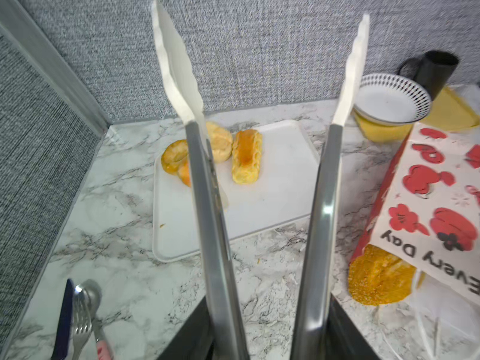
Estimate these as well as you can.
Rotating the image by a half turn, which half holds the knife located at column 63, row 328, left or right?
Right.
Which direction word would mislead someone about where the flaky pale roll located at column 247, row 146 is relative to the knife located at column 63, row 328, right or left?
Left.
Trimming the picture strip by strip from its bottom, does the knife located at column 63, row 328 survive longer than the flaky pale roll located at column 247, row 146?
No.
